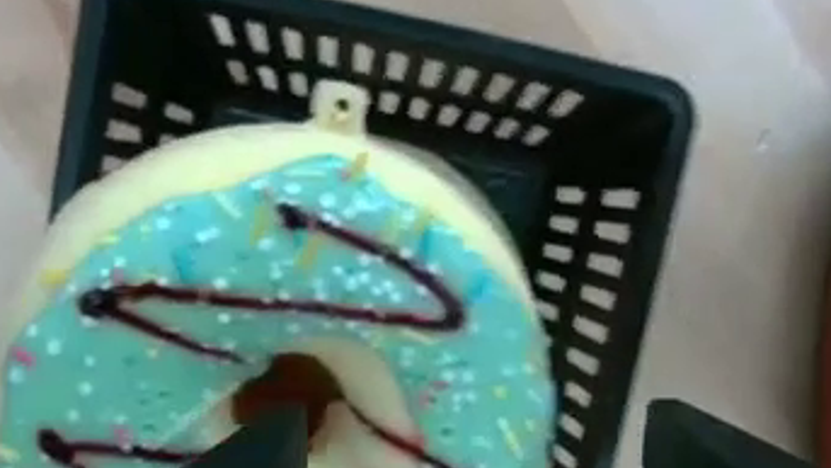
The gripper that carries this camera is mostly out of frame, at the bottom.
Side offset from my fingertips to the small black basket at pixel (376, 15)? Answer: Left: 1.9 centimetres
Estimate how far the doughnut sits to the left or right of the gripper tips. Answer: Left: 3.3 centimetres
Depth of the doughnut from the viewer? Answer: Approximately 10.6 centimetres
